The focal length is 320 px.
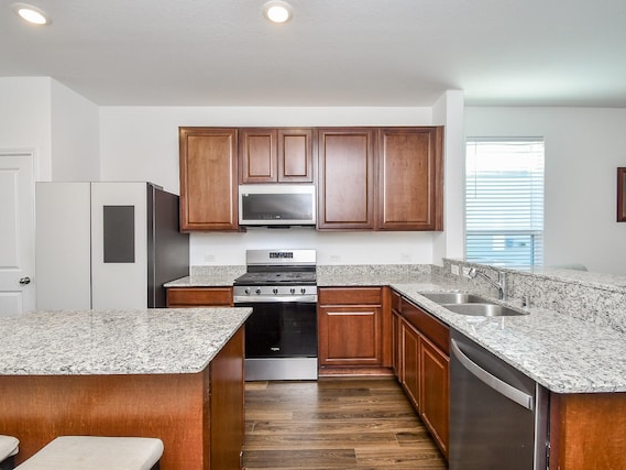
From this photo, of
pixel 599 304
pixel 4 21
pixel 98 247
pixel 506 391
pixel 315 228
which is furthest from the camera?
pixel 315 228

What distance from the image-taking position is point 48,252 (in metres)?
2.61

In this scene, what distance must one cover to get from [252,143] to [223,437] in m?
2.41

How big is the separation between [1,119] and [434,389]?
389 cm

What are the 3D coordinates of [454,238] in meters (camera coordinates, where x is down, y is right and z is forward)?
(0.03, 1.33, 2.95)

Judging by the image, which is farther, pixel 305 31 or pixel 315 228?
pixel 315 228

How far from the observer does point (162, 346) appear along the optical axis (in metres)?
1.21

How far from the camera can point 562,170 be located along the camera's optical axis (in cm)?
327

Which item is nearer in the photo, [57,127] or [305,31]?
[305,31]

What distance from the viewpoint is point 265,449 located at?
1968 mm

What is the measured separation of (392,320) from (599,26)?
8.16 feet

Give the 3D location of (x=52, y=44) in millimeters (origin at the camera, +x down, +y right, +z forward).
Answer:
(-1294, -1765, 2276)

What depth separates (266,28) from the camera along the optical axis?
2.05 m

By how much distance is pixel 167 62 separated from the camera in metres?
2.48

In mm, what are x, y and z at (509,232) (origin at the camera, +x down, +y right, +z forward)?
(-23, 2078, 3290)

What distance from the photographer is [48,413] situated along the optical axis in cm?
119

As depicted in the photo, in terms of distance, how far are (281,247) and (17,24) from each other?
8.00ft

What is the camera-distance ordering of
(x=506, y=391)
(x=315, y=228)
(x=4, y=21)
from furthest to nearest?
(x=315, y=228)
(x=4, y=21)
(x=506, y=391)

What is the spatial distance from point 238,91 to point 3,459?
2.81 meters

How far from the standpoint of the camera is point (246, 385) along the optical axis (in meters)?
2.76

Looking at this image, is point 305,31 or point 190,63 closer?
point 305,31

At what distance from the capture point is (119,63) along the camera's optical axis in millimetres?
2521

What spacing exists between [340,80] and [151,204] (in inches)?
73.8
